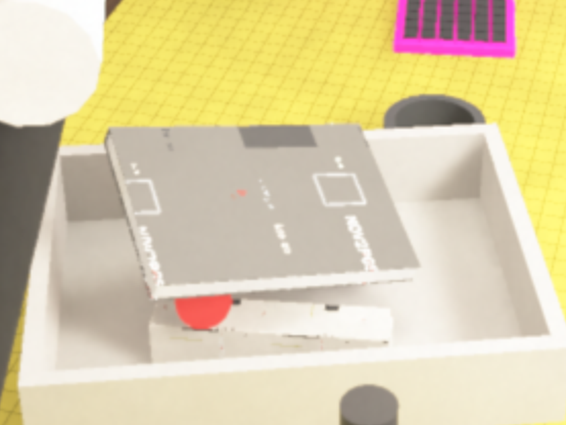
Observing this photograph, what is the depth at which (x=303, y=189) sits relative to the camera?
121.8 centimetres

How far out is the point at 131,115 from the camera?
1501 millimetres

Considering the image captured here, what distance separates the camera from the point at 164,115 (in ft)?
4.92

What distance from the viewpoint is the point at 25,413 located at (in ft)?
3.61

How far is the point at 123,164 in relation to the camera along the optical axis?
117.2cm

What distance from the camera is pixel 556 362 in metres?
1.11
